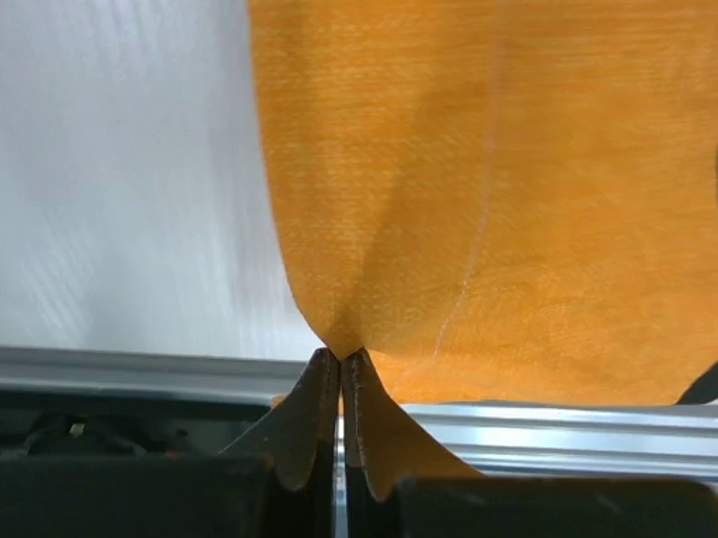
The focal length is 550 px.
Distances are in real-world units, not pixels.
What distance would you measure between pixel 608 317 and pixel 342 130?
11.7 centimetres

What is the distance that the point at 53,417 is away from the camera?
26.8 cm

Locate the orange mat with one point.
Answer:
(513, 160)

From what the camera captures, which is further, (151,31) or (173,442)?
(173,442)

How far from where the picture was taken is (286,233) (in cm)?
17.8

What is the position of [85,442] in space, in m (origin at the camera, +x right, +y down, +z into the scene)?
(-0.135, 0.086, 0.263)

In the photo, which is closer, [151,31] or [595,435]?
[151,31]

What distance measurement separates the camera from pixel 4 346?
247 mm

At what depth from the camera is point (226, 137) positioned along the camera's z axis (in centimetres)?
16.3

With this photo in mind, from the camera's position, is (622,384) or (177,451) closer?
(622,384)

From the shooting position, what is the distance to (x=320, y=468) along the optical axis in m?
0.07

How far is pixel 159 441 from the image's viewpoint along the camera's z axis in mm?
290

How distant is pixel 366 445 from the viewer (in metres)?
0.08

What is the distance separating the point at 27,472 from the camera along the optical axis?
0.106 feet

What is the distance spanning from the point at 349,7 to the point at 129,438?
0.780 feet

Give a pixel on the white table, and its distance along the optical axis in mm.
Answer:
(62, 144), 166 mm

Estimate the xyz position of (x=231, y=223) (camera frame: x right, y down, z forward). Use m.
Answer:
(-0.044, -0.015, 0.188)

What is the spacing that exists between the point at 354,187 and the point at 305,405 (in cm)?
7.9
